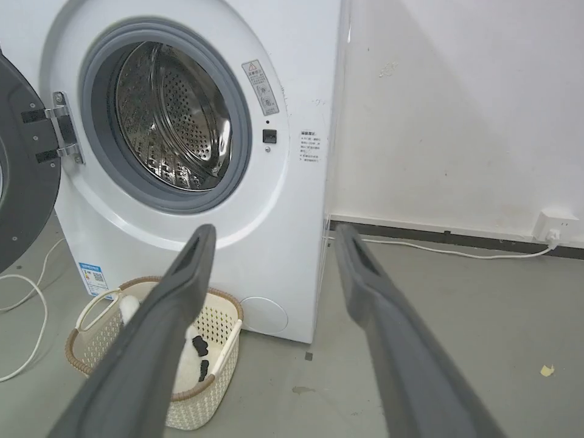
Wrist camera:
Operator: The spot at 23,181 — depth? Roughly is fine. Say it as you would aloud.
Robot: Forty-eight centimetres.
Operator: Estimate how far from the lens the spot at 226,34 is. Roughly is fine. Say it as you would aloud.
Robot: Forty-one centimetres.
Operator: Tell me if the spot at 362,219 is farther away than the spot at 270,362. Return a boolean.
Robot: True
Operator: Checking: how far is the spot at 97,51 from the spot at 311,324? Roughly is fine. Say it as you would aloud.
Robot: Sixty-four centimetres.
Operator: What is the depth value of the spot at 533,166? Roughly is fine. Say it as you would aloud.
Robot: Ninety centimetres.
Operator: How far is the spot at 97,51 from me, looking through this camera? Roughly is fine. Say it as you would aloud.
Robot: Forty-six centimetres.
